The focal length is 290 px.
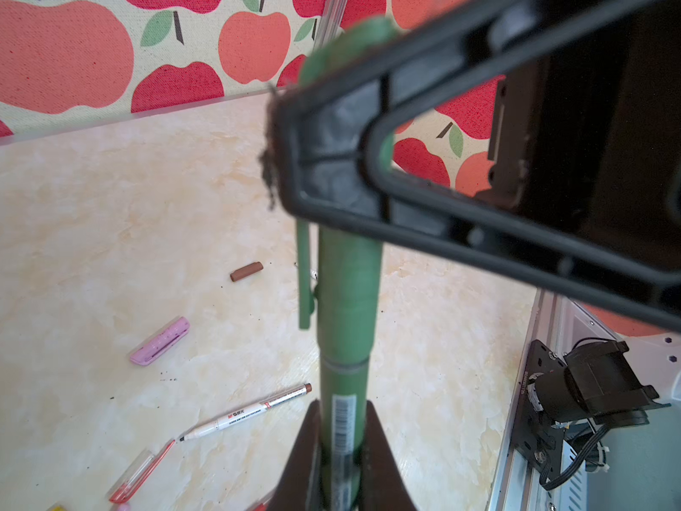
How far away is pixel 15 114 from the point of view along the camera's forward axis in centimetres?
37.7

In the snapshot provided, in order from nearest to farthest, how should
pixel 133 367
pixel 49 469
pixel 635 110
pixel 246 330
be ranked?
pixel 635 110 < pixel 49 469 < pixel 133 367 < pixel 246 330

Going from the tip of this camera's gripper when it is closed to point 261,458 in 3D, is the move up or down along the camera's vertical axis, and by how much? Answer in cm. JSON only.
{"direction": "down", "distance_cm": 13.8}

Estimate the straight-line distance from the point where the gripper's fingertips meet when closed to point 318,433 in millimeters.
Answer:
20

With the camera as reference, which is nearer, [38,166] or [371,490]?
[371,490]

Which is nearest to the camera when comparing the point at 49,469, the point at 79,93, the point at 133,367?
the point at 49,469

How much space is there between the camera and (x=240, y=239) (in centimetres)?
40.8

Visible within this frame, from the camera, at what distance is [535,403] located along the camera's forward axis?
0.429 meters

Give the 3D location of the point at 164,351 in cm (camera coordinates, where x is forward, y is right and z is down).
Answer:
(29.8, -18.3, 9.3)

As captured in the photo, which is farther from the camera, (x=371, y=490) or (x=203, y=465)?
(x=203, y=465)

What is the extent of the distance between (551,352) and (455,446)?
27.4 cm

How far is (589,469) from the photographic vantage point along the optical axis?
1.377 feet

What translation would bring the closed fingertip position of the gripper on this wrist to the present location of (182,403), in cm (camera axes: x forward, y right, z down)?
(19.1, -15.5, 8.7)

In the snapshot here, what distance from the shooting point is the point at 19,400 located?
245 millimetres

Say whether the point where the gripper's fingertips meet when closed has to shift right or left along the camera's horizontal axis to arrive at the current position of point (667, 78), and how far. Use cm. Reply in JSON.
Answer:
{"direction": "right", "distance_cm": 5.1}

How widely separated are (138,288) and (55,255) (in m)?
0.090

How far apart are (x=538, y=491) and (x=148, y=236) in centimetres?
58.4

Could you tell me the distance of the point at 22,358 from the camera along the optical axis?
10.19 inches

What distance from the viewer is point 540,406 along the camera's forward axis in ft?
1.398

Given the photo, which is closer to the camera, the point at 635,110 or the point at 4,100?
the point at 635,110

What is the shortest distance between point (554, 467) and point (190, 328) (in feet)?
1.641

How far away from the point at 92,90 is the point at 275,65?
1.218ft

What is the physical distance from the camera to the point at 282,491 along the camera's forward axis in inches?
2.40

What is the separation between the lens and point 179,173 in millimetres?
432

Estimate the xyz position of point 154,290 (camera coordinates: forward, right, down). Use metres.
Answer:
(0.330, -0.215, 0.037)

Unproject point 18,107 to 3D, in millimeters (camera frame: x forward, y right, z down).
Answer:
(375, -429, -184)

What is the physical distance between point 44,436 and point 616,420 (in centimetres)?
59.0
